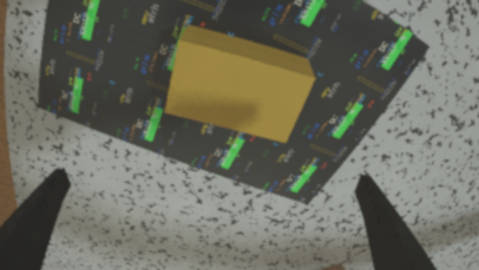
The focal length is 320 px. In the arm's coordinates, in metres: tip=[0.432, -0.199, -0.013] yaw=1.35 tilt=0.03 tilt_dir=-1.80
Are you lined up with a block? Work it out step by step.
Block: at (237, 83)
Where the gripper would land: (221, 93)
Gap right in the image ≈ 0.008 m
Gap up in the image ≈ 0.007 m
Image right, in the arm's axes = (cos(yaw), sin(yaw)) = (cos(1.35), sin(1.35)) = (0.219, 0.976)
Image up, in the arm's axes = (-sin(yaw), cos(yaw)) = (-0.976, 0.219)
Move = gap right × image right + gap up × image up = 0.008 × (0.219, 0.976) + 0.007 × (-0.976, 0.219) = (-0.005, 0.009) m
Goal = tip + move = (0.432, -0.199) + (-0.005, 0.009) = (0.427, -0.190) m
Length of the move = √((-0.005)² + 0.009²) = 0.010 m
Lined up (within 0.02 m)? 0.010 < 0.02, so yes
